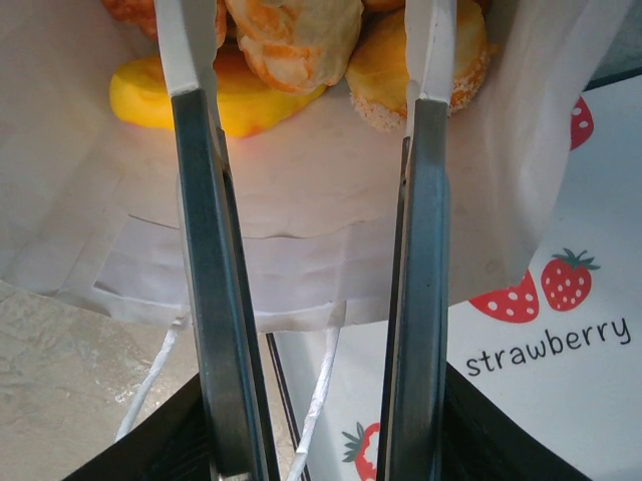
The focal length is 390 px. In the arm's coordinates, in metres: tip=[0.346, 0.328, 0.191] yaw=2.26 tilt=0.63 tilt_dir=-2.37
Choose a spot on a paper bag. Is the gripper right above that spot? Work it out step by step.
Paper bag: pixel (90, 235)
Spot straight below the gripper: (344, 321)
Error right in the picture ≈ -0.107 m
Error up in the picture ≈ 0.044 m
Picture right, in the arm's axes = (cos(yaw), sin(yaw)) = (cos(2.26), sin(2.26)) = (-0.636, 0.772)
Picture up, in the arm's axes = (-sin(yaw), cos(yaw)) = (-0.772, -0.636)
Move = error right · picture right + error up · picture up = -0.107 · (-0.636, 0.772) + 0.044 · (-0.772, -0.636) = (0.034, -0.111) m
Target = tip + move = (0.346, 0.328) + (0.034, -0.111) = (0.380, 0.217) m
Distance to move = √(0.034² + (-0.111)²) = 0.116 m
Lined up (within 0.02 m)? 0.116 ≥ 0.02, so no
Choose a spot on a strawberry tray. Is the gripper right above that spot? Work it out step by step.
Strawberry tray: pixel (545, 345)
Spot straight below the gripper: (344, 321)
Error right in the picture ≈ 0.133 m
Error up in the picture ≈ -0.016 m
Picture right, in the arm's axes = (cos(yaw), sin(yaw)) = (cos(2.26), sin(2.26)) = (-0.636, 0.772)
Picture up, in the arm's axes = (-sin(yaw), cos(yaw)) = (-0.772, -0.636)
Move = error right · picture right + error up · picture up = 0.133 · (-0.636, 0.772) + (-0.016) · (-0.772, -0.636) = (-0.072, 0.113) m
Target = tip + move = (0.346, 0.328) + (-0.072, 0.113) = (0.274, 0.441) m
Distance to move = √((-0.072)² + 0.113²) = 0.134 m
Lined up (within 0.02 m)? 0.134 ≥ 0.02, so no
